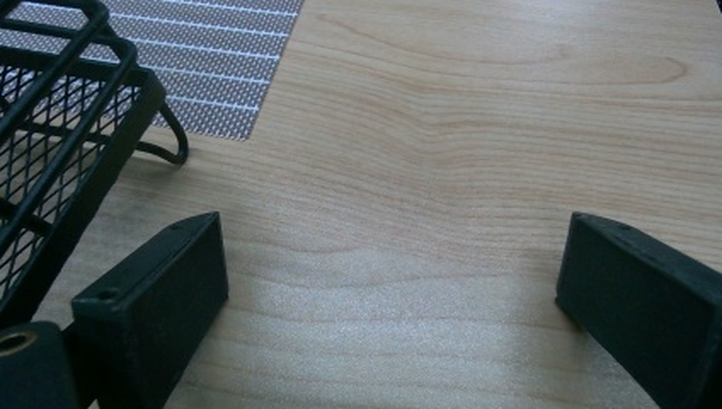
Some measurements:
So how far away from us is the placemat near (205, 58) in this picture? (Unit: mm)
140 millimetres.
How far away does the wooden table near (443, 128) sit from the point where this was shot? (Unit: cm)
12.6 centimetres.
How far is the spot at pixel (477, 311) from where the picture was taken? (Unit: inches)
3.9 inches.
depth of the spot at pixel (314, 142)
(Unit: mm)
123 millimetres.
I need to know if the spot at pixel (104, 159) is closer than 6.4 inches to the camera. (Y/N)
Y.
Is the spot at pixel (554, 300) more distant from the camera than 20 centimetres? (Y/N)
N.
